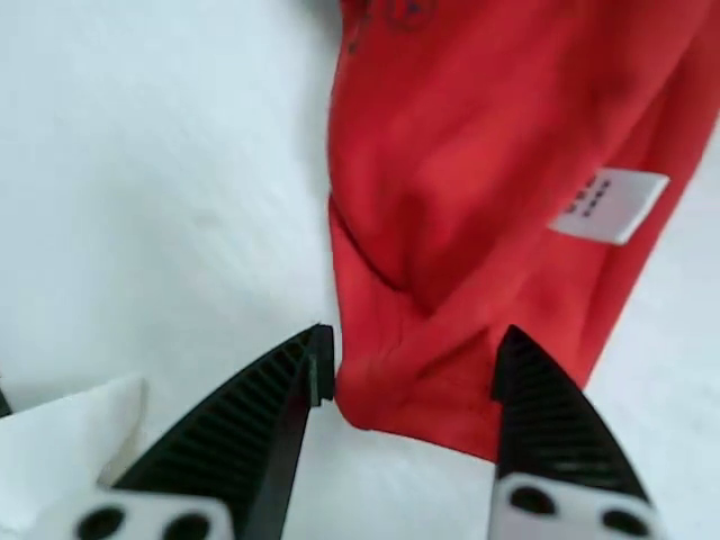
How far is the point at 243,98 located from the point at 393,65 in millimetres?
55

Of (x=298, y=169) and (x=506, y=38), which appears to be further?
(x=298, y=169)

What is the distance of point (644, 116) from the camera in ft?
0.420

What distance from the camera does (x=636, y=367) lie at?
14.0 cm

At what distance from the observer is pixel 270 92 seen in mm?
159

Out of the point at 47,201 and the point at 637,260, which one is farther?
the point at 47,201

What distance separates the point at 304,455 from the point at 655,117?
14.9 centimetres

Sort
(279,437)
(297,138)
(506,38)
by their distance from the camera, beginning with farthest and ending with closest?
(297,138), (506,38), (279,437)

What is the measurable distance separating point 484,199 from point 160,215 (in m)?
0.113

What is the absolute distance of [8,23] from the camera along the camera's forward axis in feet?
0.613

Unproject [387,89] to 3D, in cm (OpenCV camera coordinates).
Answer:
(0.7, -4.7, 13.3)

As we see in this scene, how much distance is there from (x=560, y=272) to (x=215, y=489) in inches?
3.98

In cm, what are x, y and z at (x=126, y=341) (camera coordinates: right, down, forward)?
(-8.9, 2.8, 19.6)

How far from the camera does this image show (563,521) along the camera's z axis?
71mm

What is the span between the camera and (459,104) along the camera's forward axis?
13.1cm

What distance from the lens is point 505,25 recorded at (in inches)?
4.85

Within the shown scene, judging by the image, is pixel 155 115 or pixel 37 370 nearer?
pixel 155 115

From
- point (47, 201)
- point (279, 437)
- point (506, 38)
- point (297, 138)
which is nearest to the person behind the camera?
point (279, 437)

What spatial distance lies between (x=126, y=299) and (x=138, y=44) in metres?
0.090

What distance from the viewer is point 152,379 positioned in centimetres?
19.5

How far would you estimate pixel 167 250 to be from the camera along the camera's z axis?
182 millimetres

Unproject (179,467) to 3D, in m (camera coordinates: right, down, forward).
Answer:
(-0.030, 0.033, 0.084)

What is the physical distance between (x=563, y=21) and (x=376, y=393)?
107mm
